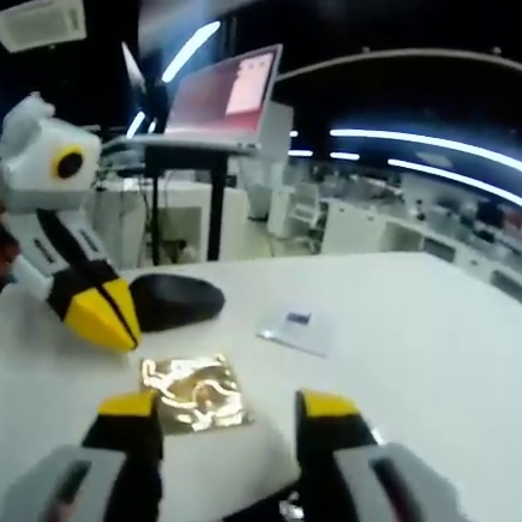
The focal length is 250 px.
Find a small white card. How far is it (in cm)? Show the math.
Location: (303, 329)
Edge pixels: (269, 318), (331, 338)
Size in pixels = √((331 - 269)² + (338 - 318)²) = 65 px
Physical size ≈ 6.5 cm
Distance = focal length · physical size / size in pixels = 250 · 6.5 / 65 = 25.0 cm
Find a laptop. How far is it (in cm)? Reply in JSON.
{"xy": [217, 111], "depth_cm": 44.2}
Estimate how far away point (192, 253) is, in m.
1.944
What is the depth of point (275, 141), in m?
4.004
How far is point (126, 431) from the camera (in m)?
0.076
